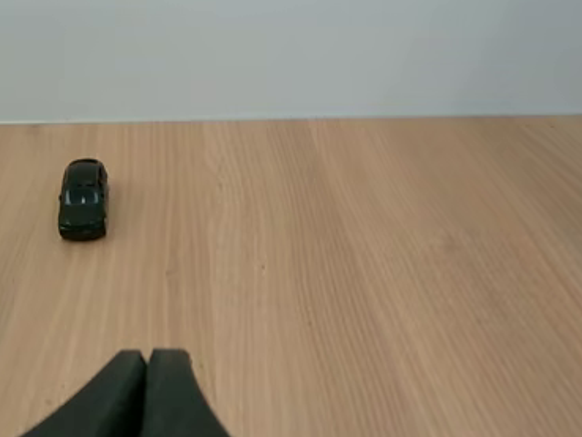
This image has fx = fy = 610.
The small black car is roughly 28 millimetres across.
